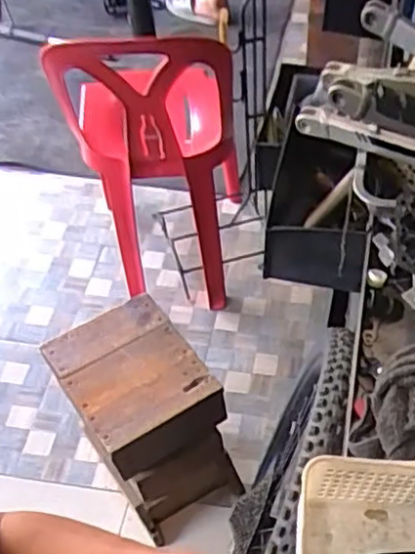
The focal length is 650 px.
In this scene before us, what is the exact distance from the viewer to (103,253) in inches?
81.29

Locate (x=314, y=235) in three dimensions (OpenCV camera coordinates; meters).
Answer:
(0.174, -0.061, 1.074)

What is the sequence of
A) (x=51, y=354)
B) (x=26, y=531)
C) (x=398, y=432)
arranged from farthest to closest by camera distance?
1. (x=51, y=354)
2. (x=398, y=432)
3. (x=26, y=531)

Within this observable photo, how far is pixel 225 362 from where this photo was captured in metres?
1.786

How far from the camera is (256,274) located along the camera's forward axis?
203.6 cm

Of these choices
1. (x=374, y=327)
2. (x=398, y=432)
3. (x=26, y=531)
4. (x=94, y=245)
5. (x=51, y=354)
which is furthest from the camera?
(x=94, y=245)

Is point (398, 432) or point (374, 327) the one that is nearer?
point (398, 432)

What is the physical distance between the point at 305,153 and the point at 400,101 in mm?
478

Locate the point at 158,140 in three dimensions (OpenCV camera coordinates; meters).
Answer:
(-0.102, -0.292, 1.605)

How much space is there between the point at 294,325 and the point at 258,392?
0.780 feet

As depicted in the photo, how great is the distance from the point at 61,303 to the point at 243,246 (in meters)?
0.568

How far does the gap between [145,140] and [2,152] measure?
96.0 centimetres

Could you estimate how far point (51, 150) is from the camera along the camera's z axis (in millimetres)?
2362

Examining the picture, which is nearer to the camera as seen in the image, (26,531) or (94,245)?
(26,531)

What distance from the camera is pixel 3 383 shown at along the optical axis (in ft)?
5.842

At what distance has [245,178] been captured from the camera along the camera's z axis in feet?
7.026

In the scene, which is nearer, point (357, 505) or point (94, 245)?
point (357, 505)

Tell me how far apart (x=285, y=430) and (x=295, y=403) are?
68mm

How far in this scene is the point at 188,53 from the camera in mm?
1385

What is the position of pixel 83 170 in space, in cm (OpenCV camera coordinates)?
(-39.2, -32.2, 232.1)

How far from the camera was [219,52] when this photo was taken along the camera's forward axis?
1420 mm

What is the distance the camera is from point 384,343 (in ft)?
2.521

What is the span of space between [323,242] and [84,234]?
3.914 ft
